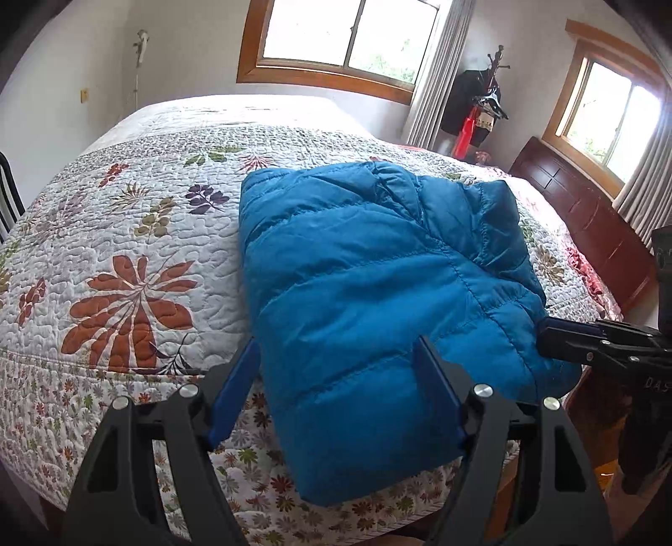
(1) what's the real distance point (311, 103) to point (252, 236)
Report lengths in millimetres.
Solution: roughly 1054 mm
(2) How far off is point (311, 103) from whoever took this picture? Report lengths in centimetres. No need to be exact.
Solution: roughly 96 cm
